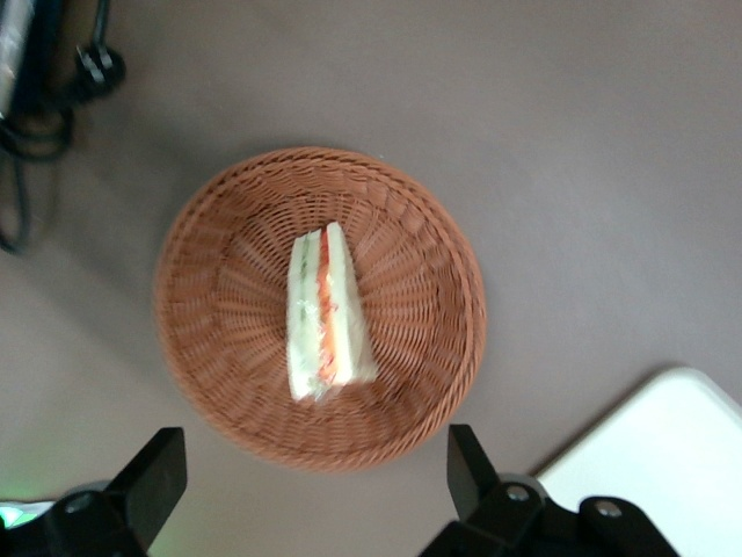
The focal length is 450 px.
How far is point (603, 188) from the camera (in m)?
0.397
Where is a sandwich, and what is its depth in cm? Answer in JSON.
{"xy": [326, 313], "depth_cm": 34.4}
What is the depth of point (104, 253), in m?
0.454
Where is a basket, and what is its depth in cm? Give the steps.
Pixel: (222, 291)
Edges: (155, 309), (485, 309)
Size in the image = 485 − 155 = 330 px
Physical size ≈ 28.8 cm
Depth = focal length × physical size ÷ size in the image = 450 × 28.8 ÷ 330 = 39.3 cm
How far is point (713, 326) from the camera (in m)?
0.412
